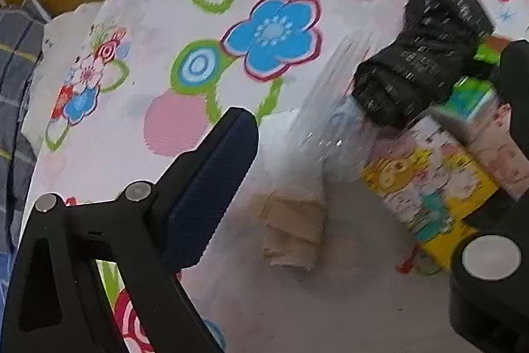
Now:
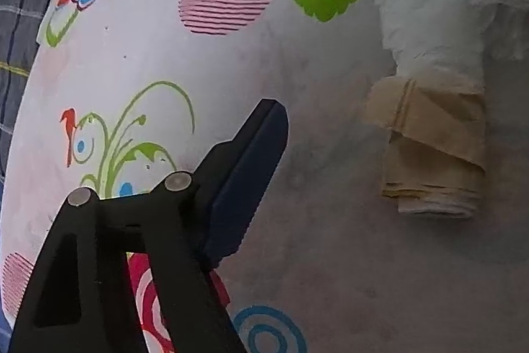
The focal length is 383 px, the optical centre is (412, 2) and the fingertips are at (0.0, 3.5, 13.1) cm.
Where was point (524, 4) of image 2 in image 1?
[336, 151]
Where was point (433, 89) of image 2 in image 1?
[285, 198]
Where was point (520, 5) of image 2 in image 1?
[334, 152]
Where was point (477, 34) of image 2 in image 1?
[315, 167]
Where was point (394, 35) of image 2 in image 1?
[269, 164]
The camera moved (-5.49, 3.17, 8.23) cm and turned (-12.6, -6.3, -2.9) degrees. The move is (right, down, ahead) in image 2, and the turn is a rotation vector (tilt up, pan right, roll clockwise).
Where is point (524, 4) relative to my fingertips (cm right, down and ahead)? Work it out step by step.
Match in image 1: (336, 151)
Lens distortion: large, but it has little effect on this depth
With the camera's turn undone = (336, 151) rotated by (12.6, 6.3, 2.9) degrees = (377, 56)
Disparity in x = 377 − 524 = -147 px
Pixels from centre = 377 − 412 = -35 px
Depth = (focal length × move right − pixels from centre × move ahead) / disparity = (383 × (-5.49) − (-35) × 8.23) / (-147) = (-2102.67 − (-288.05)) / (-147) = -1814.62 / (-147) = 12.3 cm
Right of the camera = (x − centre x) × depth / focal length = (524 − 412) × 12.3 / 383 = 3.6 cm
Down from the camera = (y − centre y) × depth / focal length = (4 − 2) × 12.3 / 383 = 0.1 cm
From the fingertips = (right, down, depth) − fingertips = (3.6, 0.1, 12.3) − (0.0, 3.5, 13.1) = (3.6, -3.4, -0.8) cm
Would closing now pinch that exact spot? no
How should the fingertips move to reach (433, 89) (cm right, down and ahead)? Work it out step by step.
Match in image 1: (285, 198)
Lens distortion: too large to triangulate
Depth by eye ≈ 11.1 cm
Right of the camera = (x − centre x) × depth / focal length = (433 − 412) × 11.1 / 383 = 0.6 cm
Down from the camera = (y − centre y) × depth / focal length = (89 − 2) × 11.1 / 383 = 2.5 cm
From the fingertips = (right, down, depth) − fingertips = (0.6, 2.5, 11.1) − (0.0, 3.5, 13.1) = (0.6, -1.0, -2.0) cm
Would closing now pinch that exact spot? maybe
